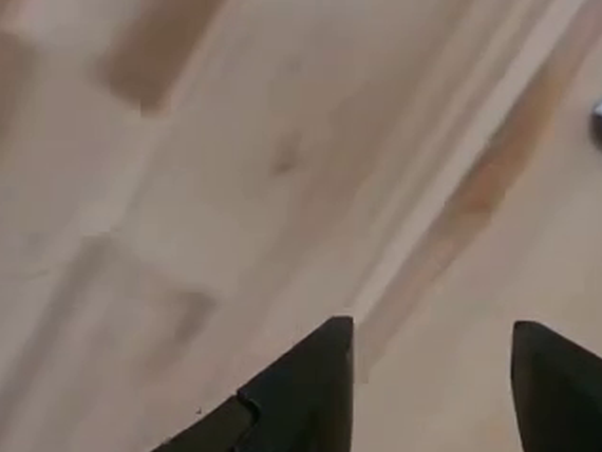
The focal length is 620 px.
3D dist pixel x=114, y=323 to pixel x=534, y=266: 13.9 centimetres.
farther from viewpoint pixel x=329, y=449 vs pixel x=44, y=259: Pixel x=44, y=259.
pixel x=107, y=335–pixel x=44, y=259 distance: 3.0 centimetres.
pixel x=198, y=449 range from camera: 6.5 centimetres.
